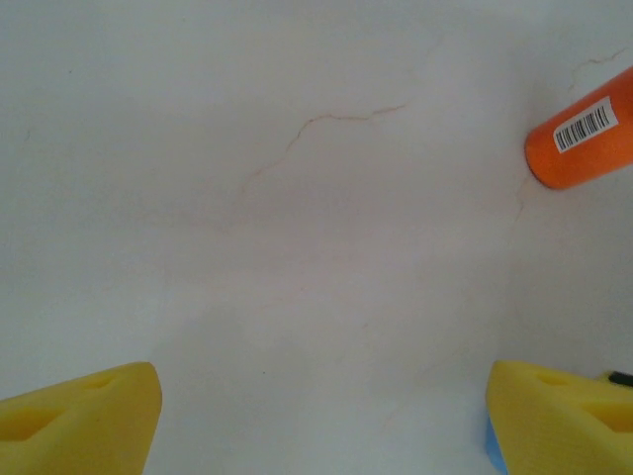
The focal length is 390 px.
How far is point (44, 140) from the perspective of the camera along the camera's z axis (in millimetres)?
201

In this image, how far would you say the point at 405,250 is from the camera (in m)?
0.240

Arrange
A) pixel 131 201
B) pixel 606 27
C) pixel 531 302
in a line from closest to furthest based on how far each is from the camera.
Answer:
pixel 131 201 < pixel 531 302 < pixel 606 27

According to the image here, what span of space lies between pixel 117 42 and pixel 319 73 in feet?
0.399

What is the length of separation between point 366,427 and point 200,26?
256mm

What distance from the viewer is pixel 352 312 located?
22.3 cm

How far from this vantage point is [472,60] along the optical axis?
0.289m

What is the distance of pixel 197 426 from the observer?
19.1 centimetres

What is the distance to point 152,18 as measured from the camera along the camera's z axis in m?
0.232

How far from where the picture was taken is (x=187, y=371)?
0.640 ft

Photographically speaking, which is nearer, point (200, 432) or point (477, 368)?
point (200, 432)

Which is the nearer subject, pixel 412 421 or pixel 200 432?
pixel 200 432

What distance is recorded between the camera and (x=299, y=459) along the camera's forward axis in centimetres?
19.9

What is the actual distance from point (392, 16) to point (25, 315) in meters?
0.292

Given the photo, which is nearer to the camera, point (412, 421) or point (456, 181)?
point (412, 421)

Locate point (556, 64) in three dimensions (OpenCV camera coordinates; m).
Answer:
(0.194, -0.139, 0.311)

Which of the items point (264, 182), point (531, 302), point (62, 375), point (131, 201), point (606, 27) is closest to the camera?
point (62, 375)

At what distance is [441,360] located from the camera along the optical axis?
23.1 centimetres

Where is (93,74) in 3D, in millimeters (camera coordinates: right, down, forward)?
(-125, -91, 215)

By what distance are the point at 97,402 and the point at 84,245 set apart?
14.5 cm

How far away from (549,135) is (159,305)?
26.6cm

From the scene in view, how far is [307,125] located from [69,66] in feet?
0.447

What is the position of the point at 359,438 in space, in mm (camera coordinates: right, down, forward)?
(23, 109, 209)
